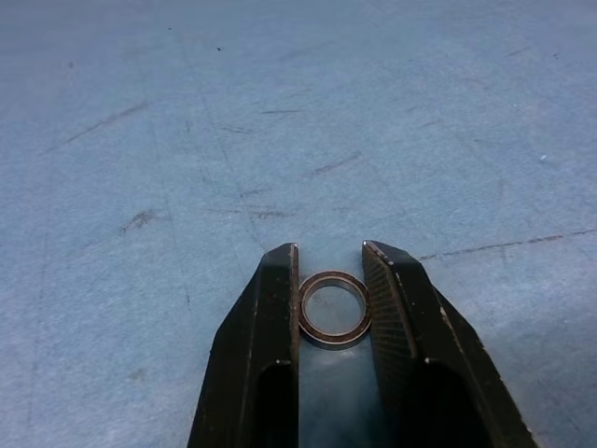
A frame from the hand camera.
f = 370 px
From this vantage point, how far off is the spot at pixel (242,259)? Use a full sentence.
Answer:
The estimated depth of the spot at pixel (242,259) from the camera is 4.2in.
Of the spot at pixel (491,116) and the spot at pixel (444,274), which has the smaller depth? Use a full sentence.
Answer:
In the depth comparison of the spot at pixel (491,116) and the spot at pixel (444,274), the closer one is the spot at pixel (444,274).
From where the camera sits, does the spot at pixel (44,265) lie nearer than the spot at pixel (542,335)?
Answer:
No
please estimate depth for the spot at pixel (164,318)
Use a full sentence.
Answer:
Along the camera's viewing axis, the spot at pixel (164,318) is 3.8in out.
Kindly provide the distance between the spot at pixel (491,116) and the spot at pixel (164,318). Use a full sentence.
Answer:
The distance from the spot at pixel (491,116) to the spot at pixel (164,318) is 5.5in.
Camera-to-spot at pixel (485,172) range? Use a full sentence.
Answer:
The spot at pixel (485,172) is at a depth of 4.9in.
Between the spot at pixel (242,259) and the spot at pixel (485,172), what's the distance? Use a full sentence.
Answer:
The Euclidean distance from the spot at pixel (242,259) to the spot at pixel (485,172) measures 3.4in.
